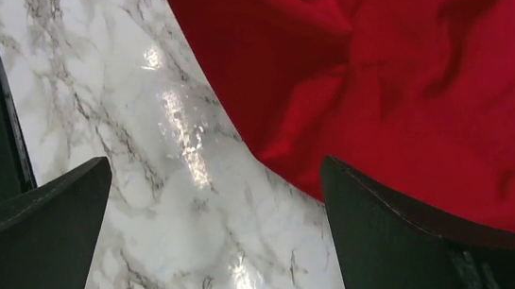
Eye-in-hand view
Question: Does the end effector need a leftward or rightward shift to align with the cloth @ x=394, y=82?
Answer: right

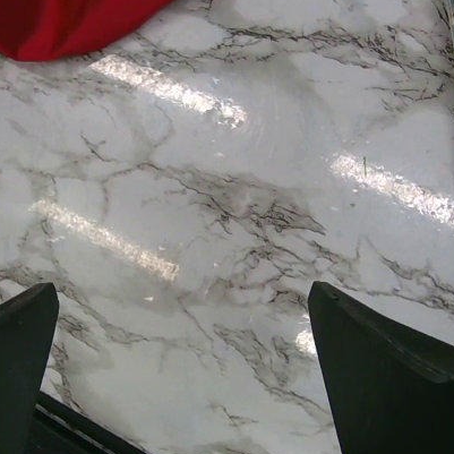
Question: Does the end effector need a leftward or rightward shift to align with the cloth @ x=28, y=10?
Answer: left

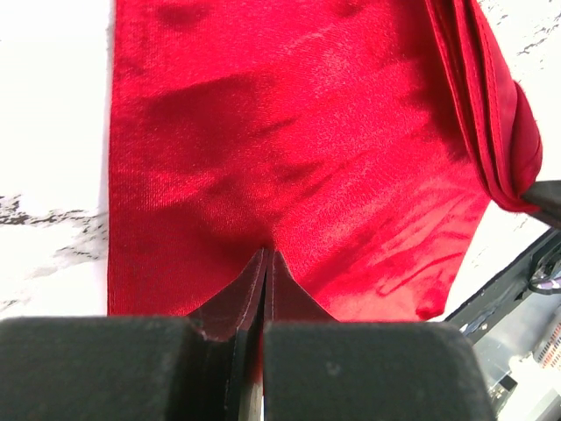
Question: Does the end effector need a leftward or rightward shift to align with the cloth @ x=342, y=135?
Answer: right

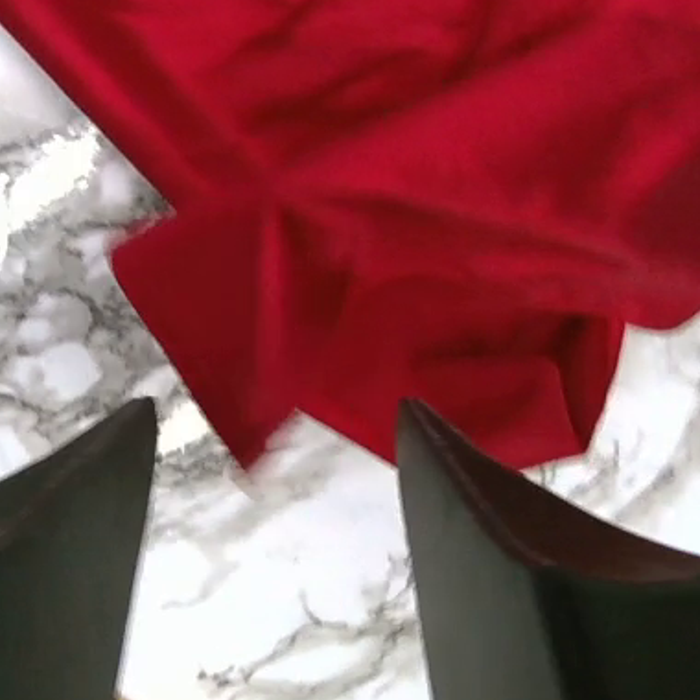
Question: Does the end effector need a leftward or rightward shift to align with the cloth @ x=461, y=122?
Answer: right

